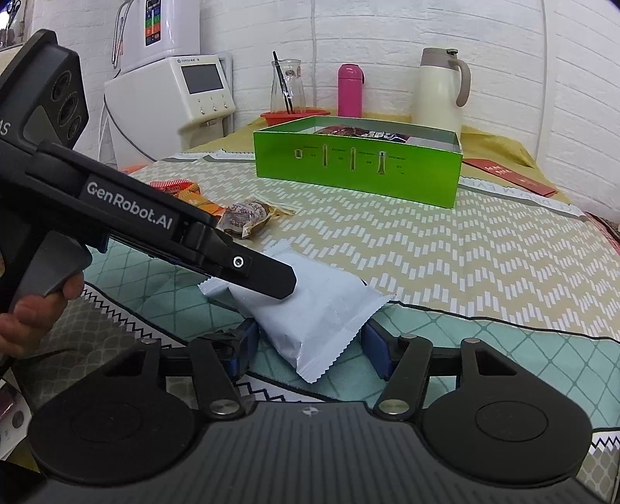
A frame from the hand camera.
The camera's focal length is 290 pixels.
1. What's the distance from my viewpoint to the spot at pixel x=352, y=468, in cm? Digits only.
3.9
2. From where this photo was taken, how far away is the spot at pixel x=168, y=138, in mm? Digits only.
737
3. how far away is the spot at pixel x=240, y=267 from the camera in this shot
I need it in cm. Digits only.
11.3
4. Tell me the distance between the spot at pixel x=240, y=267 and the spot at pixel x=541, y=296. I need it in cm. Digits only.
22.8
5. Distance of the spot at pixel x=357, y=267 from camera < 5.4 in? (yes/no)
No
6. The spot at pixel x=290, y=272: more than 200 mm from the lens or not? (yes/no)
No
